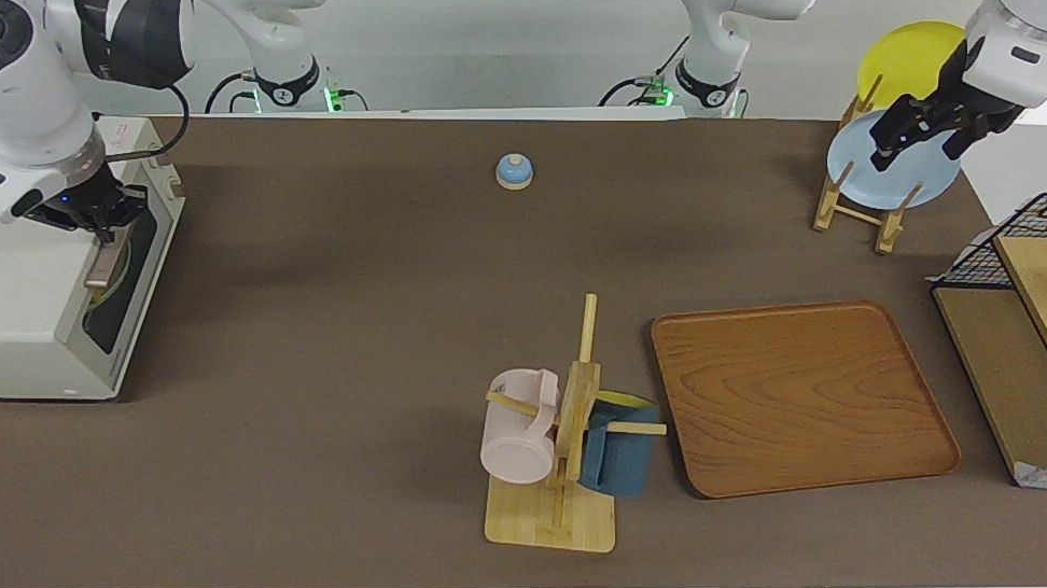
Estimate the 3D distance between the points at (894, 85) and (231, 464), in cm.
120.7
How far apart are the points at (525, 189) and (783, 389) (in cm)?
51.0
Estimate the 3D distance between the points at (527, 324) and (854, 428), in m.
0.470
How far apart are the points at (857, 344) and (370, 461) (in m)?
0.721
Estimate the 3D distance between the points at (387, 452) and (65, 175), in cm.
49.9
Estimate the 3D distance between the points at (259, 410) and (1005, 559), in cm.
97.1
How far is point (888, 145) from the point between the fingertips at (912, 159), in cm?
9.1
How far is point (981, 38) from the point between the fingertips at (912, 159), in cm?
20.0
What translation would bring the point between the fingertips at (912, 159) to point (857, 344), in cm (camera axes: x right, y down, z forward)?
5.9, 24.2, 22.3
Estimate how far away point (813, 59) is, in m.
1.944
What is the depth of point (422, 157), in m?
1.185
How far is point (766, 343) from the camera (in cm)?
97.2
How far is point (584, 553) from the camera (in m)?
0.805
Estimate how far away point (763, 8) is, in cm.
113.4
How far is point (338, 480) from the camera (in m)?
0.857
